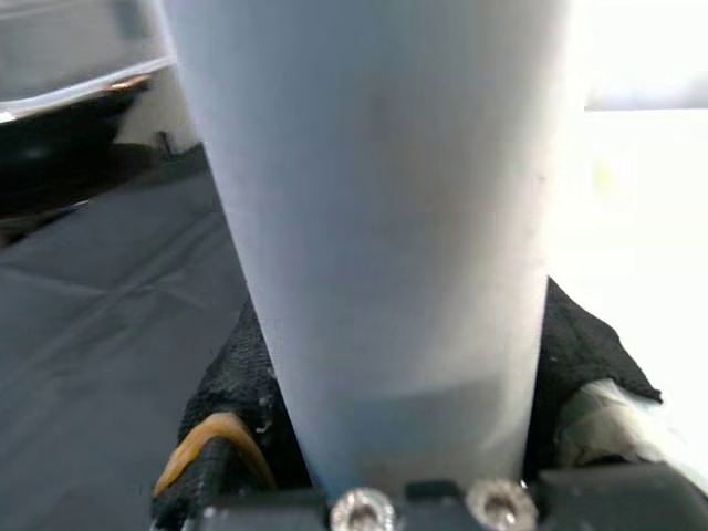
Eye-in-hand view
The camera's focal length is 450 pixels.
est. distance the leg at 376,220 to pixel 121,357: 21.9 centimetres
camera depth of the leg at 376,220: 5.3 centimetres
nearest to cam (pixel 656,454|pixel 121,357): pixel 656,454
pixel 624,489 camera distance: 5.5 centimetres
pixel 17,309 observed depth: 25.3 centimetres
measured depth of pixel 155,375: 21.7 centimetres
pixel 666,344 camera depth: 20.4 centimetres
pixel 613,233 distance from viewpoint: 27.1 centimetres
